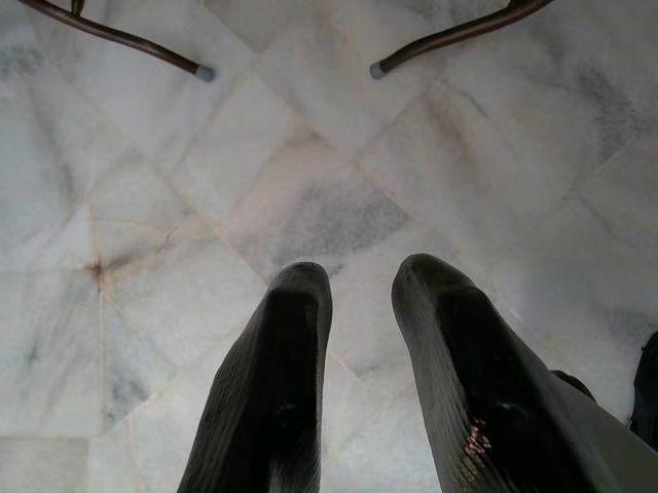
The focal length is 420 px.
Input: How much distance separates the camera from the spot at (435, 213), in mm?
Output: 685 millimeters
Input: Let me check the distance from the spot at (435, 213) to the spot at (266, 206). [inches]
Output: 11.6 inches
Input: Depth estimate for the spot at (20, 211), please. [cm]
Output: 88.2 centimeters
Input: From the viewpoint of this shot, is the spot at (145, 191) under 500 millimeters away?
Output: no
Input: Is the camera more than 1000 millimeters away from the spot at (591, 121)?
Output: no
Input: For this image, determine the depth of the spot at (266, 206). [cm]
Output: 75.3 centimeters
